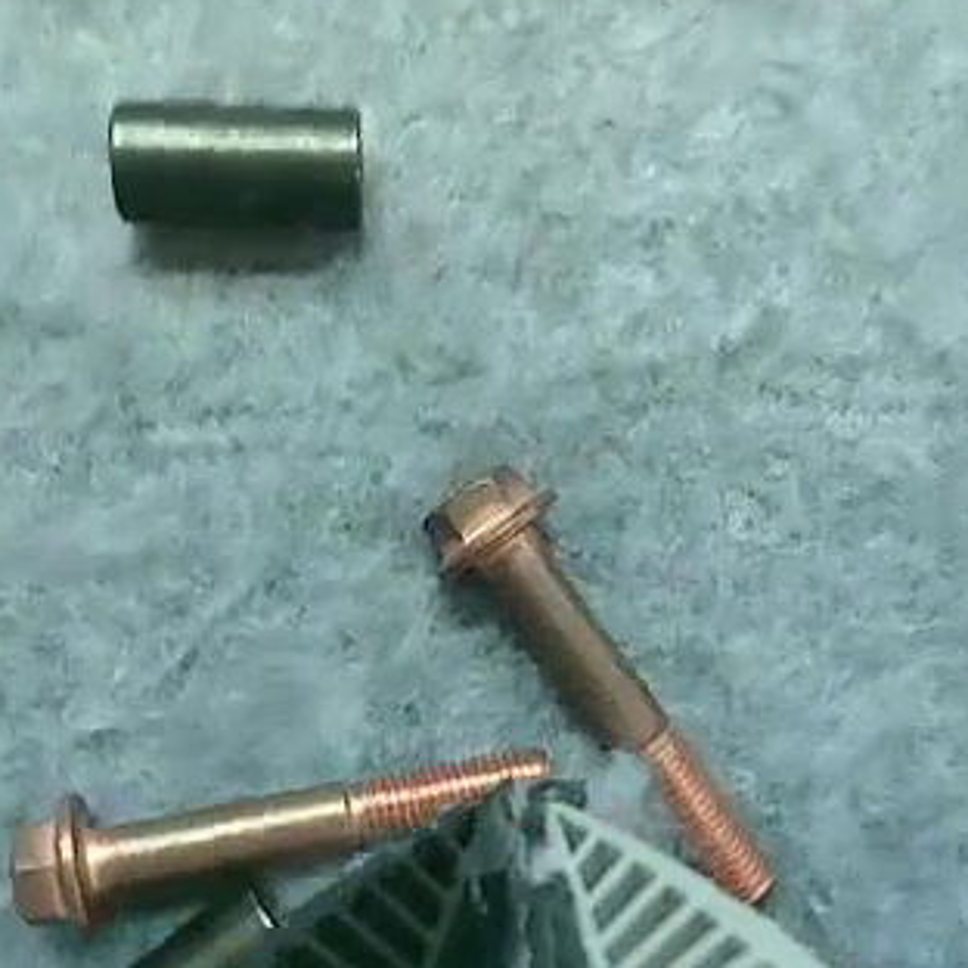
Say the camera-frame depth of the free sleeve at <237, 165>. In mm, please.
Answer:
202 mm
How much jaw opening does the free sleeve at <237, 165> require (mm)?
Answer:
17 mm
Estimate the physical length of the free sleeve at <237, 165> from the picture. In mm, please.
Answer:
35 mm
